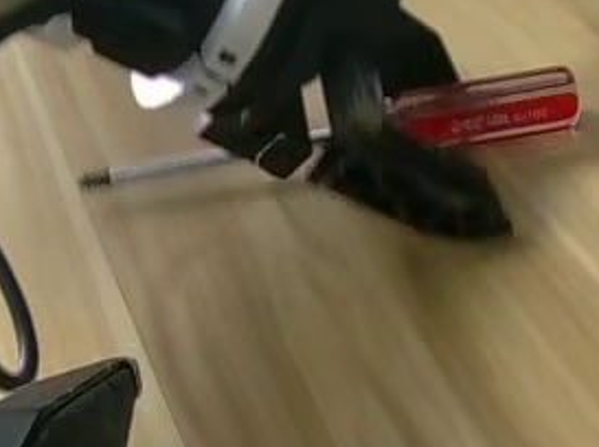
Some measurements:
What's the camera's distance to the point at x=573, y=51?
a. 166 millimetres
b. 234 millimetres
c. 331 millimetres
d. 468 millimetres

c. 331 millimetres

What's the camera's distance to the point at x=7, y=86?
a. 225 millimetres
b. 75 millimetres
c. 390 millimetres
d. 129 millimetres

c. 390 millimetres

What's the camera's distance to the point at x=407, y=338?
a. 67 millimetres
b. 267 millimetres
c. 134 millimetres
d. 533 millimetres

b. 267 millimetres

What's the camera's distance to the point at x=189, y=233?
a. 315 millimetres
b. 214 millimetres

a. 315 millimetres

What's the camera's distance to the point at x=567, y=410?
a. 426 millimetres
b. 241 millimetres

b. 241 millimetres

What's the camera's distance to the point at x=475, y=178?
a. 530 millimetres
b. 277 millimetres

b. 277 millimetres

